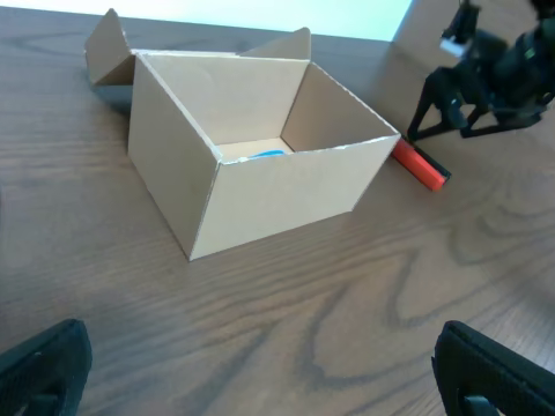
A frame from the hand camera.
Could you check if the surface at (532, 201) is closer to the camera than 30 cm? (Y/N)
N
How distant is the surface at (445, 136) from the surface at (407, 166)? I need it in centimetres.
approx. 18.4 cm
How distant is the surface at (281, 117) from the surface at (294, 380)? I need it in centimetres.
approx. 29.0 cm
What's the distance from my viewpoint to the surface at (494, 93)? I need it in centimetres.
approx. 38.8 cm
